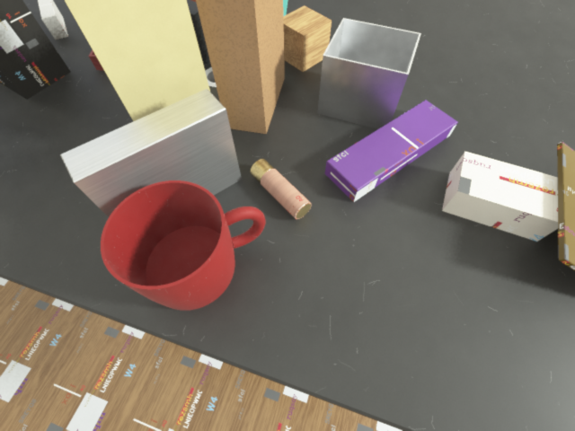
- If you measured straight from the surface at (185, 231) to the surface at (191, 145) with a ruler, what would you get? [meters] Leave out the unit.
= 0.081
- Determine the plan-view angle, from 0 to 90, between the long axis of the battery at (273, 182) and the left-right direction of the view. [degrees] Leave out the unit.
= 50
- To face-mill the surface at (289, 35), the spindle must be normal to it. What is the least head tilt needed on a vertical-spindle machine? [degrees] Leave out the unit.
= 90
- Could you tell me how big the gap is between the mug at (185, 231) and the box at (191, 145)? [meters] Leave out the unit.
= 0.013
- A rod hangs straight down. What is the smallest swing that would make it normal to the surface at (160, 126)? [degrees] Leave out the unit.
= 0
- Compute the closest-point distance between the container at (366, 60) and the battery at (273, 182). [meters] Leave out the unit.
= 0.102
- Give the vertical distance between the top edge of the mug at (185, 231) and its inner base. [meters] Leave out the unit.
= 0.064
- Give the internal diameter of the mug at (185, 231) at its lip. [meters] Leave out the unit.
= 0.080
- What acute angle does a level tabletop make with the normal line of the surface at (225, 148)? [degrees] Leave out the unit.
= 0
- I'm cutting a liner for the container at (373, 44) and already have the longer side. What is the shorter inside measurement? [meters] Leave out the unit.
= 0.069
